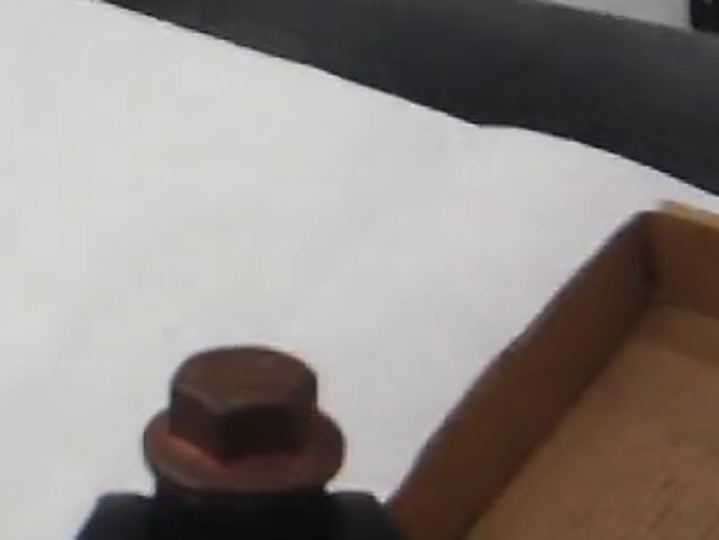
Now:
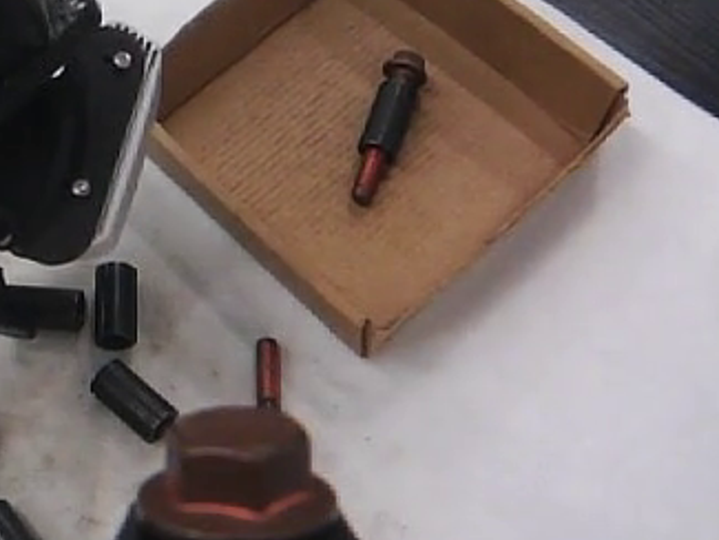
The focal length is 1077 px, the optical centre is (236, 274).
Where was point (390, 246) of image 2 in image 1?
out of view
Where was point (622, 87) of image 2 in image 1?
out of view
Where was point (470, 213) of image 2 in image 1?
out of view
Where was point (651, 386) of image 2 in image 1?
out of view
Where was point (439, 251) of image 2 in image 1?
out of view
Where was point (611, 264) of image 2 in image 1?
out of view
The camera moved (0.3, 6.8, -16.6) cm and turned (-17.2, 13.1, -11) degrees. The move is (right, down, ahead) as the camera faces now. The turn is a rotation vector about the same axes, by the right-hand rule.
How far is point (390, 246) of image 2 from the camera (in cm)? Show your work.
Same point in image 1: out of view, so can't triangulate
Depth ≈ 46.9 cm
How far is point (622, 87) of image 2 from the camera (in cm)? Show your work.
Same point in image 1: out of view, so can't triangulate
Depth ≈ 44.8 cm
